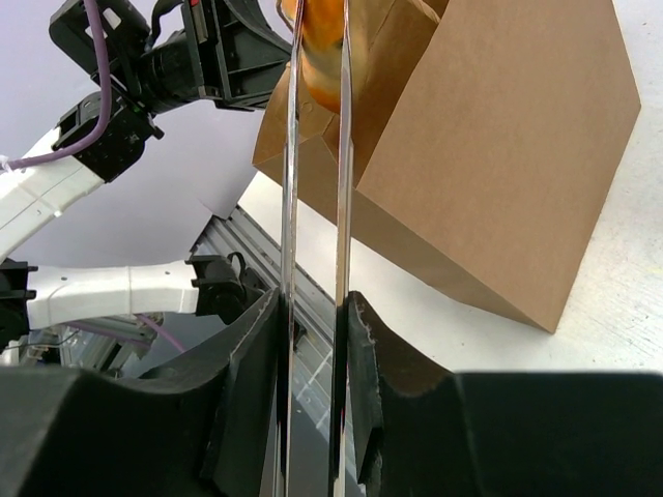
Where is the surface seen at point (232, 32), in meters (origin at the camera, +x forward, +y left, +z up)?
(0.333, 0.082, 0.184)

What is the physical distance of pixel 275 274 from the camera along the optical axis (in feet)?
2.34

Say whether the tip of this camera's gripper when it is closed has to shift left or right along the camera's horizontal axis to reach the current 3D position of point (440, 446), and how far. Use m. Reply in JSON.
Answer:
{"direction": "right", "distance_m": 0.018}

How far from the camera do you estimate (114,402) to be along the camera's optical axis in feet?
0.13

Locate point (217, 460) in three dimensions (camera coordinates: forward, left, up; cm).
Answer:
(6.7, 1.9, -3.4)

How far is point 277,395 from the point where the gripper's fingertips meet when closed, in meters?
0.04

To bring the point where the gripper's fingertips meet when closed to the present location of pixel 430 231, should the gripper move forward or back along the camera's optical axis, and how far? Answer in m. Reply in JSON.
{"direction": "forward", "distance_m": 0.088}

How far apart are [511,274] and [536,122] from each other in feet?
0.37

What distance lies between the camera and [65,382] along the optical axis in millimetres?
34

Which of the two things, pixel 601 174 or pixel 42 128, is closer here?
pixel 601 174

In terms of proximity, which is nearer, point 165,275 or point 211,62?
point 211,62

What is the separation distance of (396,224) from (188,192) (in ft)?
2.27

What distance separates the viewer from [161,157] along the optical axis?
2.509 ft

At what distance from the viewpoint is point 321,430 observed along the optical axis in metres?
0.53

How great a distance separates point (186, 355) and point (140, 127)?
0.37m

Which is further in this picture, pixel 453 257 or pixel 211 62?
pixel 211 62

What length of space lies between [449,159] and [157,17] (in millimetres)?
287

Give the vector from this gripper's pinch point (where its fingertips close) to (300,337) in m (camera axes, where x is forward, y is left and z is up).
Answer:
(0.465, 0.040, -0.108)

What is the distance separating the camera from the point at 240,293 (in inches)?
23.48

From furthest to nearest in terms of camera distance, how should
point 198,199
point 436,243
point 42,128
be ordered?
point 198,199 > point 42,128 > point 436,243

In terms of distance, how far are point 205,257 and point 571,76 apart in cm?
49.1

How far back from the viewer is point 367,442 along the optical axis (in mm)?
79

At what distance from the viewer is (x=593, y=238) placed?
407 millimetres

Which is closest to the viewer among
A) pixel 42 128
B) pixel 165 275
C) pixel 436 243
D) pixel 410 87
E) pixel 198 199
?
pixel 410 87

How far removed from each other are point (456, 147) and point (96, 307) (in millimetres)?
472

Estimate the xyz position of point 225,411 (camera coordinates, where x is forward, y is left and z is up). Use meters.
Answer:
(0.071, 0.019, -0.028)

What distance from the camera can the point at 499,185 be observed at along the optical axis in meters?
0.28
